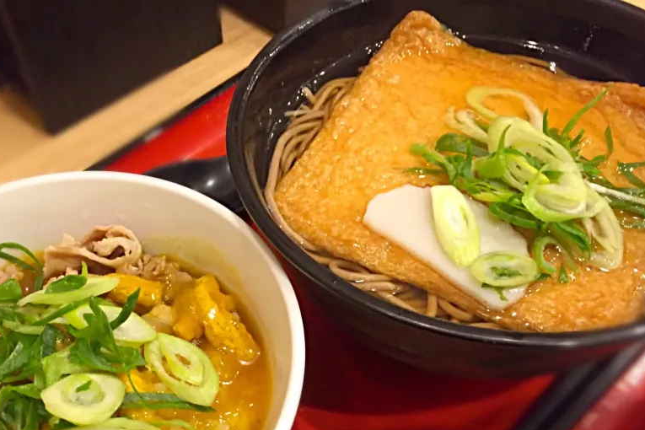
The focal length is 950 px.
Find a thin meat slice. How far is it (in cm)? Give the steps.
Position in the image: (94, 252)
Endpoints: (44, 260), (141, 244)
Size in the image = sqrt((141 - 44)**2 + (260 - 244)**2) = 98 px
Actual size ~ 3.1 cm
Distance from the camera = focal length * actual size / size in the image = 950 * 3.1 / 98 = 30.1 cm
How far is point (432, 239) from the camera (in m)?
0.301
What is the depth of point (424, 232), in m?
0.303
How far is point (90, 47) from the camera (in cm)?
41.0
